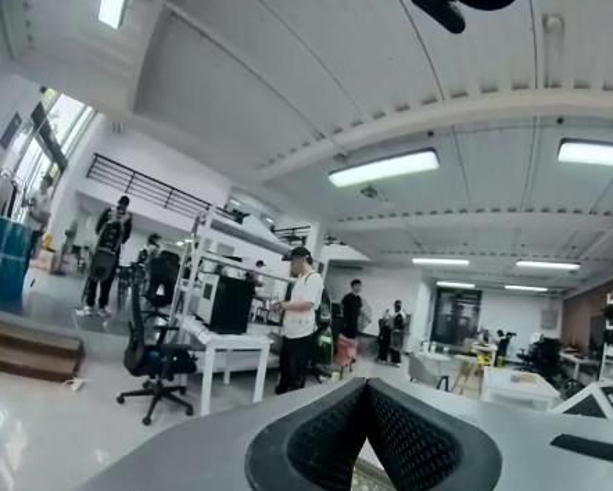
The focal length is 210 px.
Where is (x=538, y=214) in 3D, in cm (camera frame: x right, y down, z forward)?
(310.7, -57.9, 179.6)

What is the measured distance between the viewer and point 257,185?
10.912ft

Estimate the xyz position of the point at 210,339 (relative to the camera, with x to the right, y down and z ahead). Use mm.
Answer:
(-751, 673, 1477)

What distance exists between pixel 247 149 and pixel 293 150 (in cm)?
66.0

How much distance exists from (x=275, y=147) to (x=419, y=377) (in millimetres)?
3230

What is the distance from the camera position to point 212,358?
1472 millimetres

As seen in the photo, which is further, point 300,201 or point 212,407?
point 300,201

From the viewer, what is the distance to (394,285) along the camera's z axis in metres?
5.028

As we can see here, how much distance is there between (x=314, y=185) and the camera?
10.777 feet

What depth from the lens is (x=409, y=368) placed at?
1893mm

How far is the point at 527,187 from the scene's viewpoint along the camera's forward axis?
5.256 ft

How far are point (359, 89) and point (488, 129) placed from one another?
116.7 centimetres

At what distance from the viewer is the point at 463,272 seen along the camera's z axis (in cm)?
453.3

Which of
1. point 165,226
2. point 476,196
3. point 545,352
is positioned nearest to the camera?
point 476,196

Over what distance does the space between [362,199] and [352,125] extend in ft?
4.773

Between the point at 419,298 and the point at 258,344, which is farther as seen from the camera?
the point at 419,298

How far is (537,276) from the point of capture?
130.96 inches

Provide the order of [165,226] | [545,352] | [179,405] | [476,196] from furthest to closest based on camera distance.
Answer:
[165,226] > [545,352] > [476,196] > [179,405]

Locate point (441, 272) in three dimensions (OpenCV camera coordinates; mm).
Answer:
(3633, 671, 4858)

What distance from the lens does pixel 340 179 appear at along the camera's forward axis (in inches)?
91.02

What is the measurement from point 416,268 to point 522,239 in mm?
2571

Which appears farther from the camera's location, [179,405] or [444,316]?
[444,316]

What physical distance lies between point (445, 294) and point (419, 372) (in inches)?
165.95
